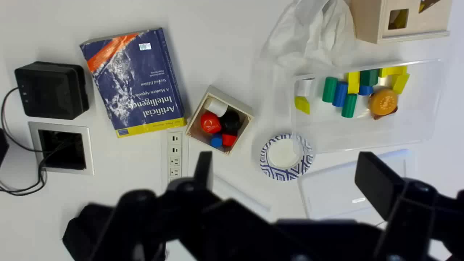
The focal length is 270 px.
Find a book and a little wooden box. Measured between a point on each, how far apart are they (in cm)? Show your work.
Book: pixel (145, 72), depth ≈ 63.9 cm
Little wooden box: pixel (232, 102), depth ≈ 69.0 cm
Gap in the image plane ≈ 21.9 cm
Depth gap = 69.0 - 63.9 = 5.1 cm
Straight-line distance = √(gap in the image plane² + depth gap²) = √(21.9² + 5.1²) = 22.5 cm
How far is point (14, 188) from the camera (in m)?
0.832
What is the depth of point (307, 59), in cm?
64.0
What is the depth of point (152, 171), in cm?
81.3
